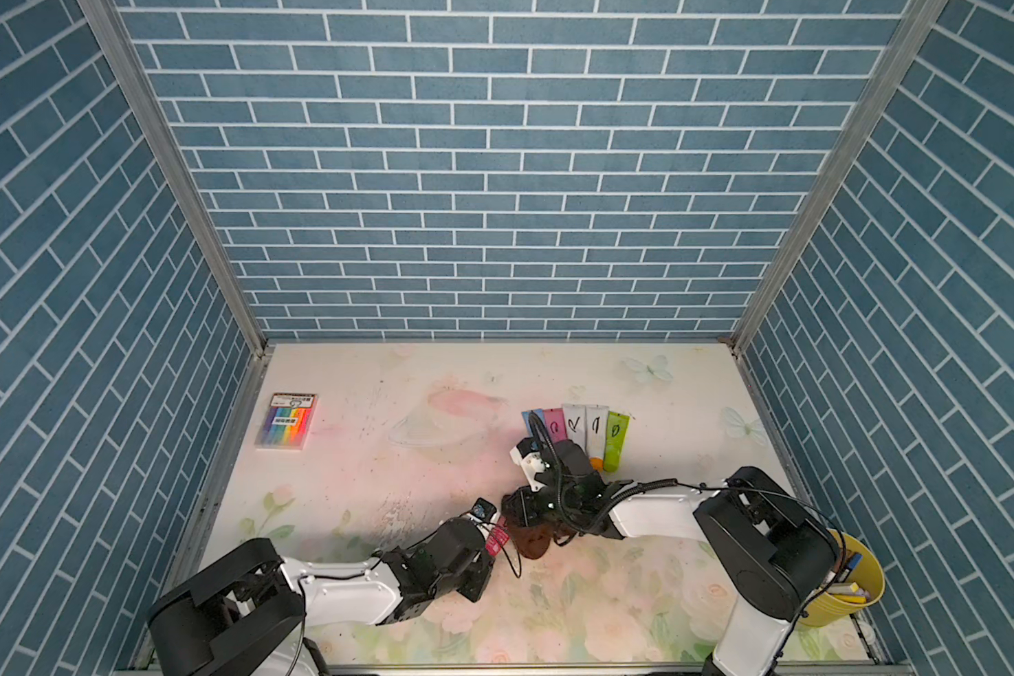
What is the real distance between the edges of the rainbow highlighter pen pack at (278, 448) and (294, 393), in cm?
12.7
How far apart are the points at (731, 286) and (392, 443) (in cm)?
83.4
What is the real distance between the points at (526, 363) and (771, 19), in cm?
74.0
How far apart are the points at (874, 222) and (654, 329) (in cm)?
48.2
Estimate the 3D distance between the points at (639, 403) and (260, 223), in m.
0.88
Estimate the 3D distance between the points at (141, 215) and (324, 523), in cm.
61.6
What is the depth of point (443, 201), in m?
0.98
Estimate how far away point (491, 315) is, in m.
1.22
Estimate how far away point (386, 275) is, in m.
1.12
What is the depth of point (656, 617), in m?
0.84
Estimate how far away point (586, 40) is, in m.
0.78
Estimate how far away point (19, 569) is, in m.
0.62
